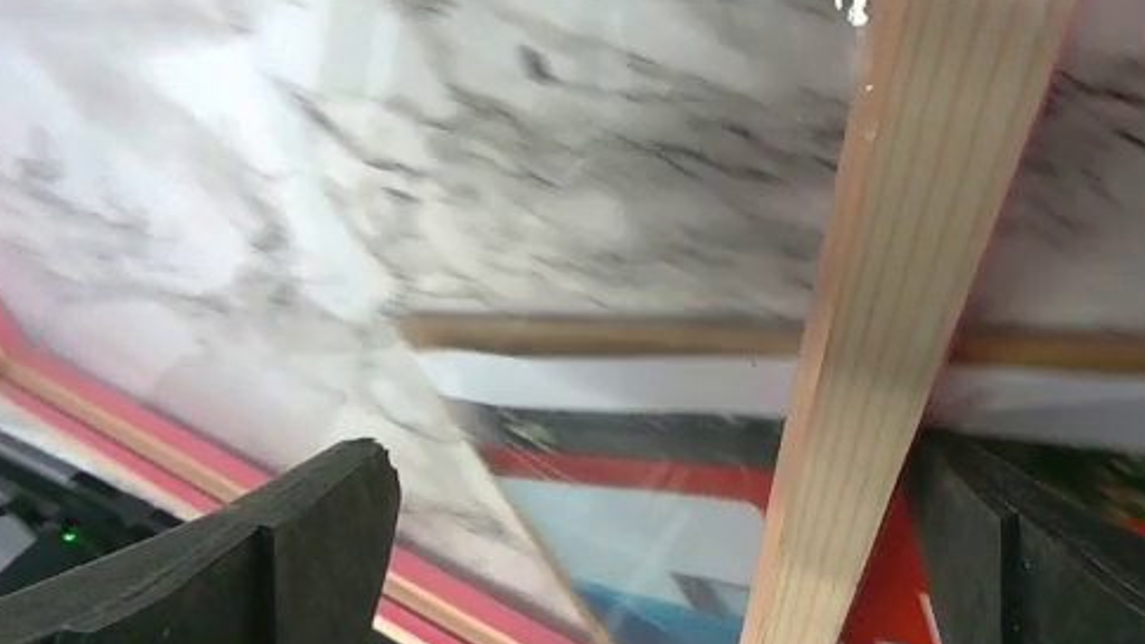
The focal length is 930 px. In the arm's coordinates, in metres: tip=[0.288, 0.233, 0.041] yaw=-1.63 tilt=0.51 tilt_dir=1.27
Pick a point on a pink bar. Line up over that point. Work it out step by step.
Pink bar: pixel (396, 614)
Spot straight below the gripper: (714, 370)
Error right in the picture ≈ -0.114 m
Error up in the picture ≈ -0.164 m
Picture right, in the arm's axes = (cos(yaw), sin(yaw)) = (cos(-1.63), sin(-1.63)) = (-0.059, -0.998)
Picture up, in the arm's axes = (-sin(yaw), cos(yaw)) = (0.998, -0.059)
Move = error right × picture right + error up × picture up = -0.114 × (-0.059, -0.998) + (-0.164) × (0.998, -0.059) = (-0.157, 0.123) m
Goal = tip + move = (0.288, 0.233) + (-0.157, 0.123) = (0.131, 0.356) m
Distance to move = √((-0.157)² + 0.123²) = 0.199 m
Already lined up (within 0.02 m)? 0.199 ≥ 0.02, so no
